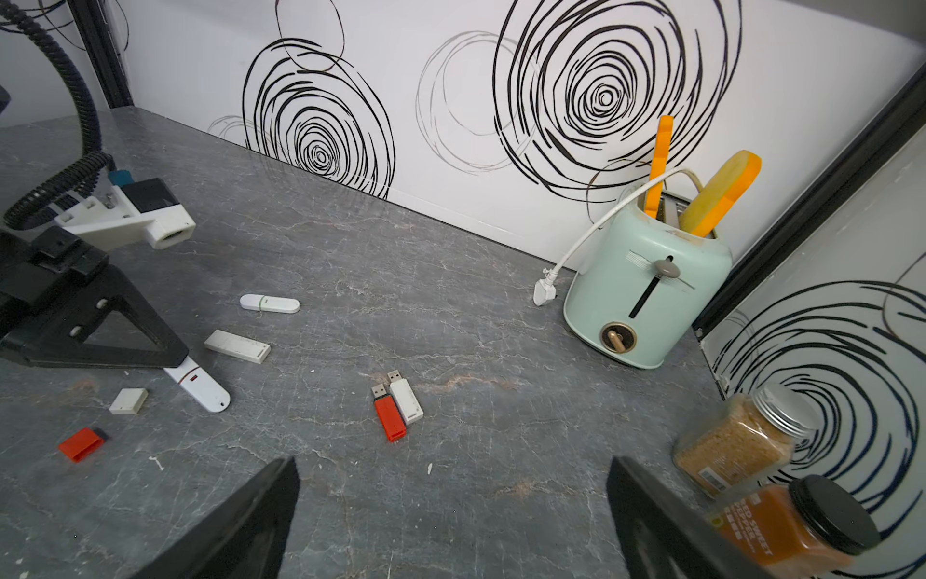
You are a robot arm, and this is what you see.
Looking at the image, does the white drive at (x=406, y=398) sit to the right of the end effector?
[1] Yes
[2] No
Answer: [2] No
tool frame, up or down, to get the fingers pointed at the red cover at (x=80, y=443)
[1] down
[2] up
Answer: [1] down
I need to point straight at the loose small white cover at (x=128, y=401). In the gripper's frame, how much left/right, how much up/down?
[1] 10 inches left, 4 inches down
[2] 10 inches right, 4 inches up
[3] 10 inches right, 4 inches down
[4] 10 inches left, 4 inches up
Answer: [1] 10 inches left, 4 inches down
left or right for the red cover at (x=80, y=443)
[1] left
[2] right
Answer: [1] left
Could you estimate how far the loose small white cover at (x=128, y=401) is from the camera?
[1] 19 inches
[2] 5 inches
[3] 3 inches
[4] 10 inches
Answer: [4] 10 inches
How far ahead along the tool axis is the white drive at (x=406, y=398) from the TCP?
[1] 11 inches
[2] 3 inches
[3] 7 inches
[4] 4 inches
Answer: [3] 7 inches
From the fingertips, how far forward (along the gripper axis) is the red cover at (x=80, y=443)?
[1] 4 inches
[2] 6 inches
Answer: [1] 4 inches
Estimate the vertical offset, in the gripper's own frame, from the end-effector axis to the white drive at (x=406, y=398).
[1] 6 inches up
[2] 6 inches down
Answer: [2] 6 inches down
